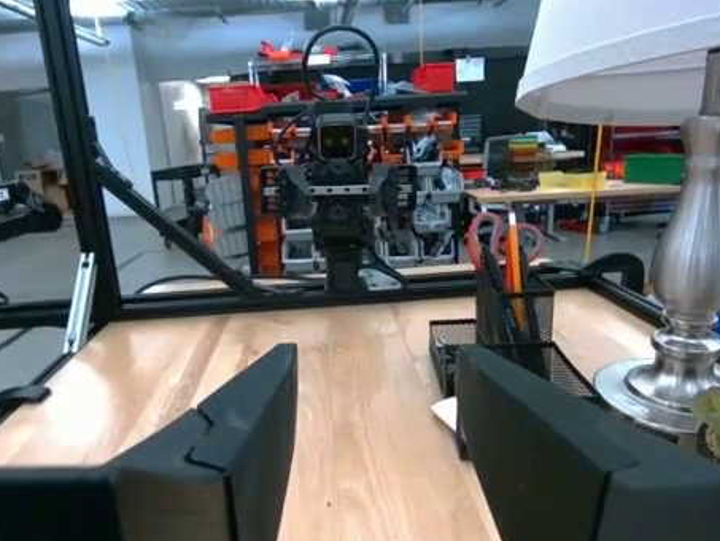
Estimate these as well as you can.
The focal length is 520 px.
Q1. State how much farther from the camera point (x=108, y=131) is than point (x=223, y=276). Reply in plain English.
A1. Approximately 416.0cm.

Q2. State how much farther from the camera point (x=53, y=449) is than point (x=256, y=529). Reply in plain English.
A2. Approximately 36.5cm.

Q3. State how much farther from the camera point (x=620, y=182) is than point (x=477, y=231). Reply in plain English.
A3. Approximately 191.5cm.

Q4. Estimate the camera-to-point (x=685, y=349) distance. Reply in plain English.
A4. That's 40.5cm.

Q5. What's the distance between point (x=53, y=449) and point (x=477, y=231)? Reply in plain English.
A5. ~47.3cm

